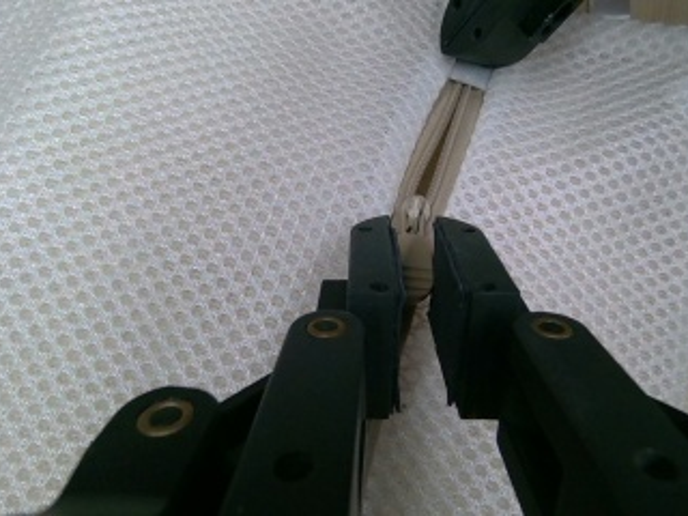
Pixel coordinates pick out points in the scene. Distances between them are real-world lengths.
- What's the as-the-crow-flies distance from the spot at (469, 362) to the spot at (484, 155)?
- Roughly 0.075 m.
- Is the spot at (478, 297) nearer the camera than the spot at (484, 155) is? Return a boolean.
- True
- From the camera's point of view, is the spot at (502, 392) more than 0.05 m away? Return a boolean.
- True
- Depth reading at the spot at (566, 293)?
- Roughly 0.120 m.
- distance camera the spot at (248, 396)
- Roughly 0.069 m.
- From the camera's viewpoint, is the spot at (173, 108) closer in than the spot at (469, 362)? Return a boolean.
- False
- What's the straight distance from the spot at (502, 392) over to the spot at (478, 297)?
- Roughly 0.016 m.
